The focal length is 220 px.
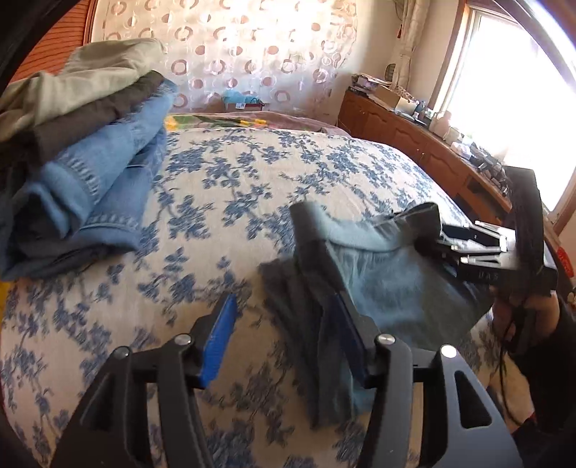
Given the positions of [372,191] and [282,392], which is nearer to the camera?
[282,392]

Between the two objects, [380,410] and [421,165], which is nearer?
[380,410]

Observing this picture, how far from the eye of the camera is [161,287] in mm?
135

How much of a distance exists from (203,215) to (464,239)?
0.30 meters

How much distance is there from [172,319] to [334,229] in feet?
0.40

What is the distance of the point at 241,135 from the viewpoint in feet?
1.06

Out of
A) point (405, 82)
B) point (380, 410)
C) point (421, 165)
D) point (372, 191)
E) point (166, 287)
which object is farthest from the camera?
point (405, 82)

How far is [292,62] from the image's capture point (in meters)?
1.50

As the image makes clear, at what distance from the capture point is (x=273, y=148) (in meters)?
0.31

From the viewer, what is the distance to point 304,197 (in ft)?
0.79

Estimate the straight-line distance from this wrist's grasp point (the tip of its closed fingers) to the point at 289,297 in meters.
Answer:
0.01

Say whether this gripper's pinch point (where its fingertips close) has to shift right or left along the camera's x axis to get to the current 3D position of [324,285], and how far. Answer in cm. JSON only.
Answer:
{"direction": "right", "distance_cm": 2.3}

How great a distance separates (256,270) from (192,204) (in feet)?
0.31

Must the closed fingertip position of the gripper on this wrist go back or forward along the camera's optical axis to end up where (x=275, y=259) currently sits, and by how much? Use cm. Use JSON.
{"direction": "forward", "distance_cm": 4.4}

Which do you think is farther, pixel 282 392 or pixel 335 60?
pixel 335 60

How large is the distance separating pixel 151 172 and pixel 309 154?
0.23 meters

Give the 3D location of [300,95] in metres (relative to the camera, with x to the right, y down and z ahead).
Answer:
(0.133, -1.340, 1.751)

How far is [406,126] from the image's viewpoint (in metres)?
1.32

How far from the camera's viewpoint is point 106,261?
134 mm

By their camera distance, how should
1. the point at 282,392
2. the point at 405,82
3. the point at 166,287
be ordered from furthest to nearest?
1. the point at 405,82
2. the point at 166,287
3. the point at 282,392

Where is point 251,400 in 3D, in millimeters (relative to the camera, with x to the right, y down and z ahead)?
(-20, 92, 101)

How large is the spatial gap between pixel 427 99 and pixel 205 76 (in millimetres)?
1931

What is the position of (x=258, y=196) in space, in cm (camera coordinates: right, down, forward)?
(-2.9, -4.4, 22.4)

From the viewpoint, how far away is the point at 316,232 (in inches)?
5.09

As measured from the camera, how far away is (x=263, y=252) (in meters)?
0.18

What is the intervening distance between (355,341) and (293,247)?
11.7 centimetres

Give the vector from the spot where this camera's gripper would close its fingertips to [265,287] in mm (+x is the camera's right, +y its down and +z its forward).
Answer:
(-15, -1, 25)
